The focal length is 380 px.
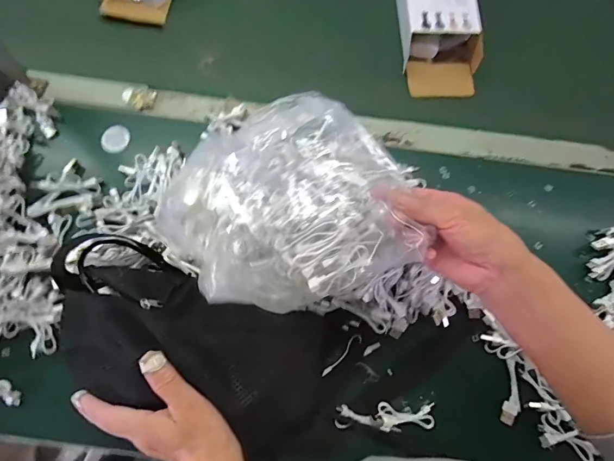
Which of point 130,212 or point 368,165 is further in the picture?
point 130,212

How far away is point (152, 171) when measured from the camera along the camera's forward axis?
1.487ft

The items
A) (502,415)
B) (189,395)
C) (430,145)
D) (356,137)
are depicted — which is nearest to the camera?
(189,395)

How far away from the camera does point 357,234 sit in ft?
1.180

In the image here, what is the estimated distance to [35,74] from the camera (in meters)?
0.509

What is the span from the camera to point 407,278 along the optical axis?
41.8 centimetres

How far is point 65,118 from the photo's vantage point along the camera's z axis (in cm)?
49.4

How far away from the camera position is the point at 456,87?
552 mm

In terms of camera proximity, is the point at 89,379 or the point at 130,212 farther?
the point at 130,212

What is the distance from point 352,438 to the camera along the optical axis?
15.87 inches

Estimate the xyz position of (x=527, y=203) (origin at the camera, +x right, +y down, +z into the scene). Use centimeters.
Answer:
(28.5, -3.5, 48.7)

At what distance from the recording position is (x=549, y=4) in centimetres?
76.8

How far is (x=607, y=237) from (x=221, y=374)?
1.569 ft

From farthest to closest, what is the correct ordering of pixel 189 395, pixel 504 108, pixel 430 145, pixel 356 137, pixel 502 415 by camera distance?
pixel 504 108 > pixel 430 145 > pixel 502 415 > pixel 356 137 > pixel 189 395

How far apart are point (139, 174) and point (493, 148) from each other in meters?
0.462

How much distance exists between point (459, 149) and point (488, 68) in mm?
556

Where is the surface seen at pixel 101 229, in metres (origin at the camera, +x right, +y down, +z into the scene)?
(-0.240, -0.002, 0.440)

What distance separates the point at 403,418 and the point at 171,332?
0.863ft

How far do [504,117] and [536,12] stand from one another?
0.272 meters

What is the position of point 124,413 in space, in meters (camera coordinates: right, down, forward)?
(-0.155, 0.155, 0.320)

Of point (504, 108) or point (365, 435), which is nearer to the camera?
point (365, 435)

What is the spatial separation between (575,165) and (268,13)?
57.0cm

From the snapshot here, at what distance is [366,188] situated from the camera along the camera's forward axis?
352 mm
